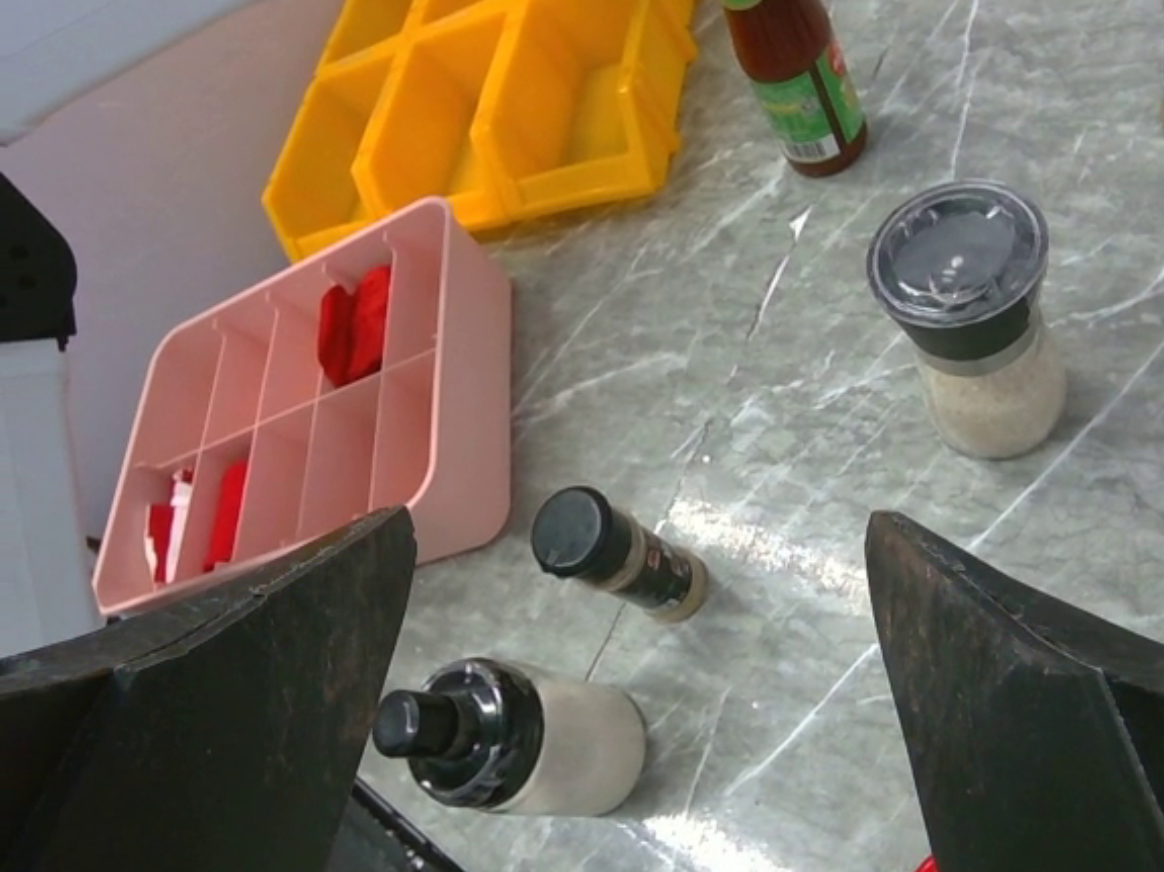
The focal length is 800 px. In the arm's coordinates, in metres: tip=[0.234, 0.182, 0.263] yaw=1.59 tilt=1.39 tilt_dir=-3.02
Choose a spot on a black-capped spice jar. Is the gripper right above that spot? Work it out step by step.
Black-capped spice jar: pixel (592, 543)
Where the gripper would land: (931, 711)
Offset right in the image ≈ -0.108 m
Offset up in the image ≈ 0.061 m
Image right, in the arm's axes = (cos(yaw), sin(yaw)) = (cos(1.59), sin(1.59)) = (-0.019, 1.000)
Image up, in the arm's axes = (-sin(yaw), cos(yaw)) = (-1.000, -0.019)
Move = offset right * image right + offset up * image up = -0.108 * (-0.019, 1.000) + 0.061 * (-1.000, -0.019) = (-0.059, -0.109) m
Target = tip + move = (0.234, 0.182) + (-0.059, -0.109) = (0.175, 0.073) m
Length of the move = sqrt((-0.059)^2 + (-0.109)^2) = 0.124 m
Lined up (within 0.02 m)? 0.124 >= 0.02, so no
